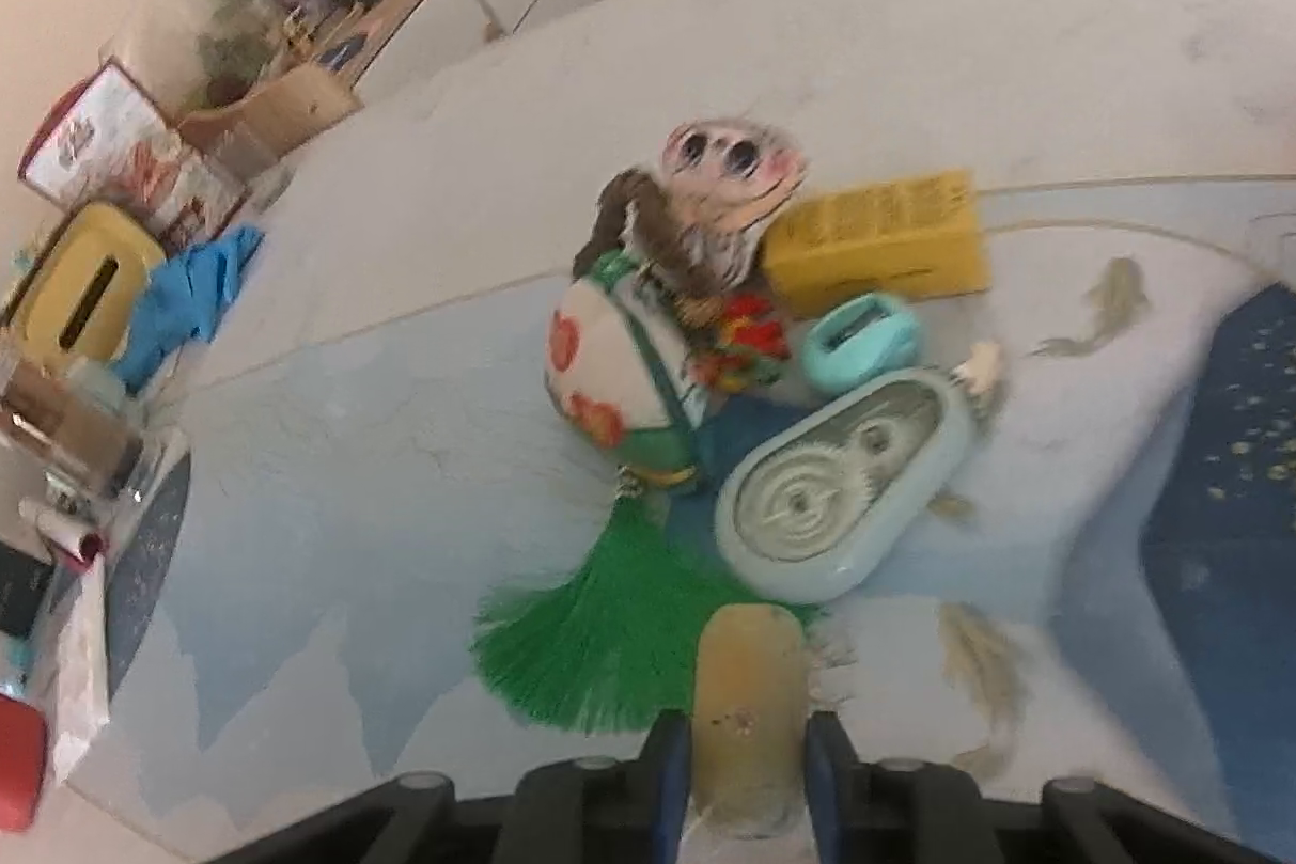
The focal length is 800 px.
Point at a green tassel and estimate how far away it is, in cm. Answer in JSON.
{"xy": [599, 650], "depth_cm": 24.7}
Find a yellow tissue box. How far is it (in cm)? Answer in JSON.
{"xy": [908, 240], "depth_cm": 23.7}
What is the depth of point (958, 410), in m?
0.222
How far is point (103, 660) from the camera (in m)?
0.381
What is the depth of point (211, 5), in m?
0.653
